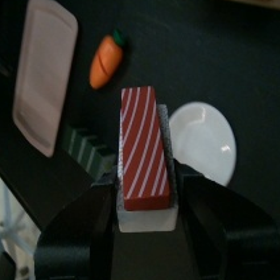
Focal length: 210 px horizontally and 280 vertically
Range to the small plate seen at (205,143), in millimeters? No need to be exact. Tell me briefly.
Approximately 290mm.

For the log: distance between point (72,86) and the small plate seen at (205,143), in millimeters? No need to be exact. Tell me briefly.
Looks like 270mm.

Give the depth of point (57,193) relative to the camera. (in millimeters) No need to be exact. Tell me briefly.
455mm, roughly.

